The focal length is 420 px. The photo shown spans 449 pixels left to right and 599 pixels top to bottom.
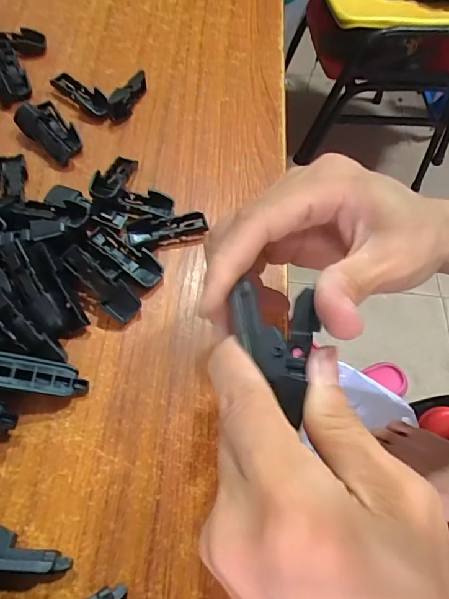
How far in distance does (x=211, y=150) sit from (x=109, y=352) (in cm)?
16.6

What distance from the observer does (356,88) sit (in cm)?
84.7

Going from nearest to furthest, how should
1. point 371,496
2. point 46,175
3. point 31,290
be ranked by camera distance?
point 371,496 < point 31,290 < point 46,175

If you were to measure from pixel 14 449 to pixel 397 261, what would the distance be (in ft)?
0.641

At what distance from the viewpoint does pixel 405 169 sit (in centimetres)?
123.9

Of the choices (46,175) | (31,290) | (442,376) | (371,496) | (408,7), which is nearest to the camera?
(371,496)

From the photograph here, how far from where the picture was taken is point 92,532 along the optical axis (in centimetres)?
19.1

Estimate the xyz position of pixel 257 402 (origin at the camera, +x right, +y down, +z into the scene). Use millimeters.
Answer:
(10, 31, 126)

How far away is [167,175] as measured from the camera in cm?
29.4

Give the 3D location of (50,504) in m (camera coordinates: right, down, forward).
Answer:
(-0.081, 0.095, 0.195)

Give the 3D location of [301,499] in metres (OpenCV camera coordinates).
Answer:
(0.019, 0.048, 0.101)

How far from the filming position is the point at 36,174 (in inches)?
11.20

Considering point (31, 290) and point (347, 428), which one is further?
point (31, 290)

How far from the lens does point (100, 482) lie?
20.1 cm

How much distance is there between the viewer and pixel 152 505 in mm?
198

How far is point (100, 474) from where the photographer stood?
20.2 cm

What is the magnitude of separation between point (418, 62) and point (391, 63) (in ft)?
0.169

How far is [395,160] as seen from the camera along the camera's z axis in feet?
3.986

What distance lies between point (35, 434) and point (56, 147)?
0.609 feet

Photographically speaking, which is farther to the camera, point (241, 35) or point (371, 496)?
point (241, 35)

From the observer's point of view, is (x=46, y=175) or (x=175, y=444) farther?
(x=46, y=175)

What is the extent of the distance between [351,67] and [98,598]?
0.898 metres
